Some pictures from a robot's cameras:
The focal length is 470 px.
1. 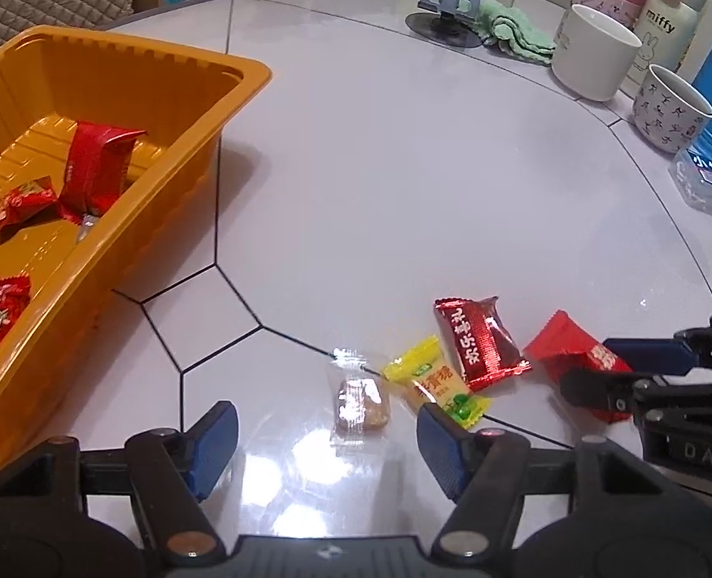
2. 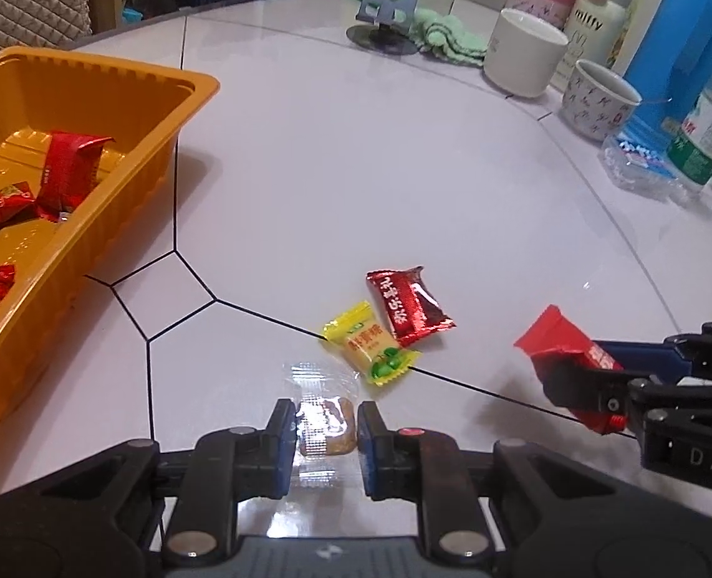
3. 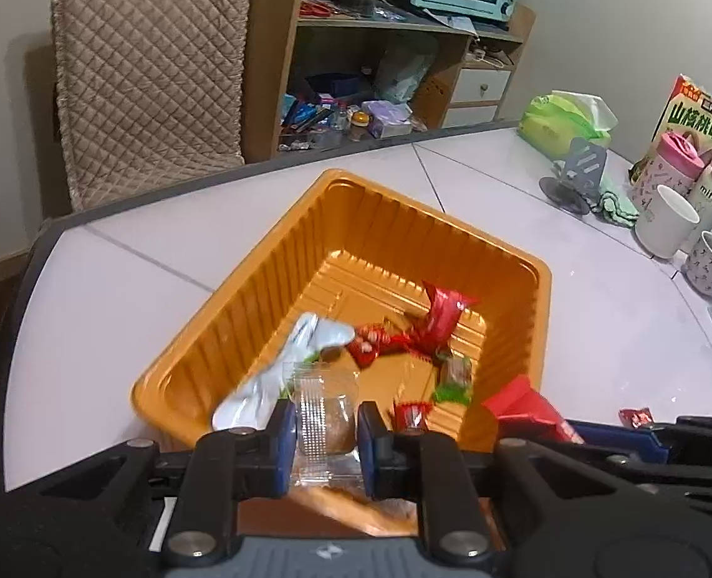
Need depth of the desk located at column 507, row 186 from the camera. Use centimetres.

61.4

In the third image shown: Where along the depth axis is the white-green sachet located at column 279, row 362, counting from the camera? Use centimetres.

31.0

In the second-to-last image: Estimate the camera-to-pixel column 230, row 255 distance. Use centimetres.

27.1

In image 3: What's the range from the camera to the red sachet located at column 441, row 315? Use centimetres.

35.2

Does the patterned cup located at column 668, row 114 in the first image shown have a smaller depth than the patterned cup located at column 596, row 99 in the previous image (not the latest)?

yes

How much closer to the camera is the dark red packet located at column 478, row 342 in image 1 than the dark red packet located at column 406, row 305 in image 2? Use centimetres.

3.8

